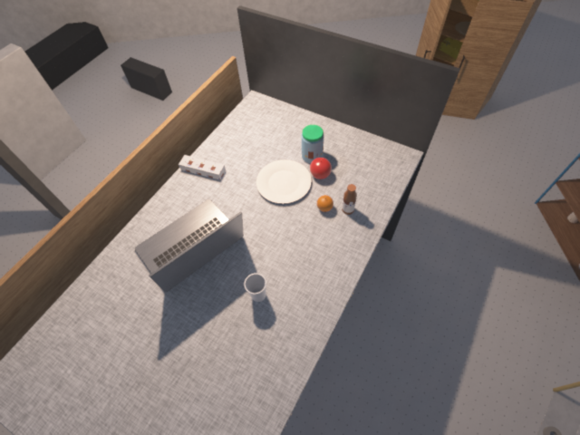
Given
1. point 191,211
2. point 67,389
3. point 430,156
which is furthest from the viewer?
point 430,156

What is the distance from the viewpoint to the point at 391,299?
1.952 metres

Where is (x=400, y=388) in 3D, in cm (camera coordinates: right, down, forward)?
(51.2, 79.5, 172.3)

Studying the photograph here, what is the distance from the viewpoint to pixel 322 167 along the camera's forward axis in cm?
139.5

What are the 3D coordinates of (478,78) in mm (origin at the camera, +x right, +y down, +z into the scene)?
(1203, -890, 2369)

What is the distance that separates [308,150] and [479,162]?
1536 millimetres

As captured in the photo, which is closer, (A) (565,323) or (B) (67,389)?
(B) (67,389)

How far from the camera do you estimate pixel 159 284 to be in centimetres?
112.2

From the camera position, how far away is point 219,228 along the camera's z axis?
111.3 cm

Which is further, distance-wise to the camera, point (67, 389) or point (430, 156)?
point (430, 156)

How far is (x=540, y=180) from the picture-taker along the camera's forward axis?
7.637ft

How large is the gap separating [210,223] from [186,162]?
0.301 meters

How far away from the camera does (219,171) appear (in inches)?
57.00

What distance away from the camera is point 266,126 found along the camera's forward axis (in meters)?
1.623

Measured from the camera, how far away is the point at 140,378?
42.72 inches

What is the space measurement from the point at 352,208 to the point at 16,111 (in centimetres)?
209.2

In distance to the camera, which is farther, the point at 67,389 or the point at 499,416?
the point at 499,416

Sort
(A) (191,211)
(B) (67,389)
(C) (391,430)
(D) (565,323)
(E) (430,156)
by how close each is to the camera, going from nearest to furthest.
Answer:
(B) (67,389) < (A) (191,211) < (C) (391,430) < (D) (565,323) < (E) (430,156)

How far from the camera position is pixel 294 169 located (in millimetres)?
1474

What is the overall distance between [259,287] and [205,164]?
56.3cm

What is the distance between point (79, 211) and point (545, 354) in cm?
211.9

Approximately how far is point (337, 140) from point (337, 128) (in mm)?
70

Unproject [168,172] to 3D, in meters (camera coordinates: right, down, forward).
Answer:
(-0.521, -0.192, 1.584)
